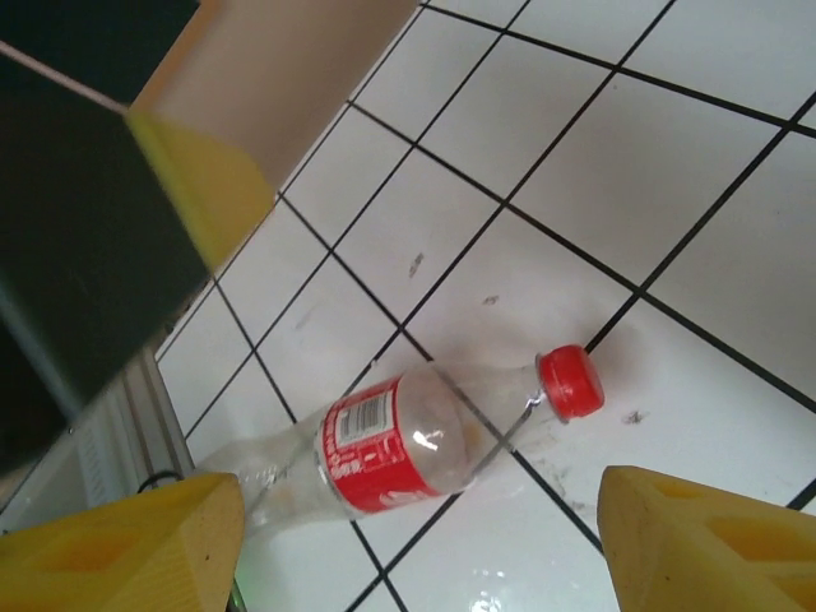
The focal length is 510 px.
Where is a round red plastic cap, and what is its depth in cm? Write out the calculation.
Location: (570, 381)
Edges: (557, 350), (585, 415)
Size in pixels = sqrt((585 - 557)^2 + (415 - 350)^2) = 71 px
Physical size: about 2.9 cm
Depth = focal length * physical size / size in pixels = 510 * 2.9 / 71 = 20.8 cm
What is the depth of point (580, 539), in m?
0.224
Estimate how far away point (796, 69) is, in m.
0.236
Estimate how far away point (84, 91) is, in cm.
39.4
